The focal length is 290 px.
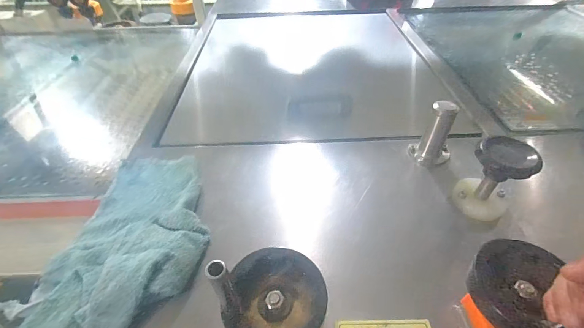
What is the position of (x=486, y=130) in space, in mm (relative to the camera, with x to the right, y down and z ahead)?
(401, -70, 599)

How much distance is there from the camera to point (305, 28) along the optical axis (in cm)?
117.9

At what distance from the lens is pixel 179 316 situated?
1.135 feet

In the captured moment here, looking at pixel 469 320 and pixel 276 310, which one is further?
pixel 469 320

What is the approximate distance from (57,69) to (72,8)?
1.273 ft

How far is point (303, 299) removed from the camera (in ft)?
0.935

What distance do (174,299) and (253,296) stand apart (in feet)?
0.431

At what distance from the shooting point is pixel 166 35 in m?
1.244

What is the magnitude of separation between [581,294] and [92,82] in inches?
51.92

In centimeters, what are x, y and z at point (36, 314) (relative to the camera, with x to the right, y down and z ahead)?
(-29.4, 17.3, 33.4)

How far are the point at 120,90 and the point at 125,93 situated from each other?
1.37 inches

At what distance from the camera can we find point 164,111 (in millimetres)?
638

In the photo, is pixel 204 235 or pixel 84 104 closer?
pixel 204 235

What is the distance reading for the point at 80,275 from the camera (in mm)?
359

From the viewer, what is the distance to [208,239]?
1.348 feet

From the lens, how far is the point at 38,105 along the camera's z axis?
3.025 feet

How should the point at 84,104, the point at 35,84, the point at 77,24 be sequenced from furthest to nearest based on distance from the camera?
the point at 77,24
the point at 84,104
the point at 35,84

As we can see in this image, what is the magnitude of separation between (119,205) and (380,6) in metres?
1.257

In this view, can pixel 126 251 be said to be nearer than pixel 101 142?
Yes

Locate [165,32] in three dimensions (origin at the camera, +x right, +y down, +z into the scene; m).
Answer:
(-0.540, -0.559, 1.237)

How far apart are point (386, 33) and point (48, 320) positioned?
114.1 cm

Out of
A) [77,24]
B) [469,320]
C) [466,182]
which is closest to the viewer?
[469,320]

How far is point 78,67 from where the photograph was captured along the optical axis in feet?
3.292
